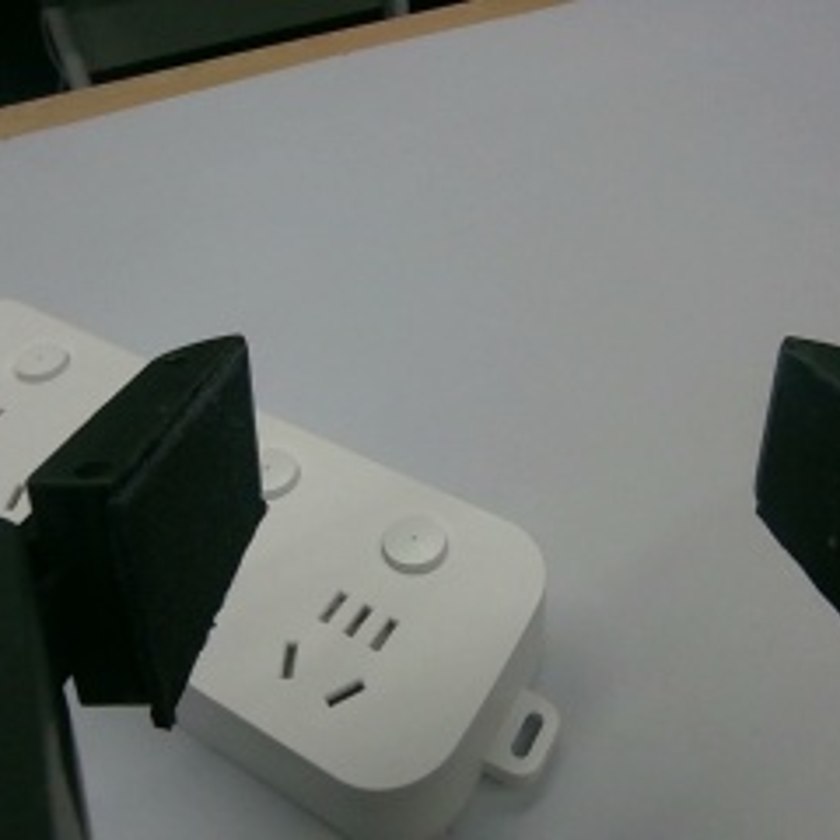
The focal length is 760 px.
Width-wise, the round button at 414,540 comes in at 1.3 cm.
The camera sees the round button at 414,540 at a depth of 17.1 cm.
